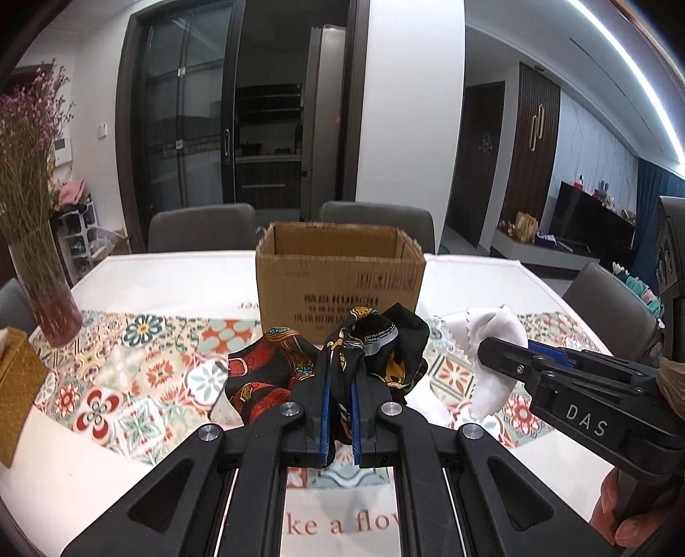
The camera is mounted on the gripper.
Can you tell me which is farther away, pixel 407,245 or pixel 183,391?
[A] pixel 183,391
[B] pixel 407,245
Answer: [B]
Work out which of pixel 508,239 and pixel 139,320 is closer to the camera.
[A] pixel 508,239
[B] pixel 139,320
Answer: [B]
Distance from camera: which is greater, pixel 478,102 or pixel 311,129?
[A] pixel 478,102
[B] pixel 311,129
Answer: [A]
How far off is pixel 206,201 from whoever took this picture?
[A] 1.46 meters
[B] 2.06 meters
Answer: [A]
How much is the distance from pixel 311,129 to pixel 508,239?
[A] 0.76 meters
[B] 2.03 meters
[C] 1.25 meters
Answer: [B]
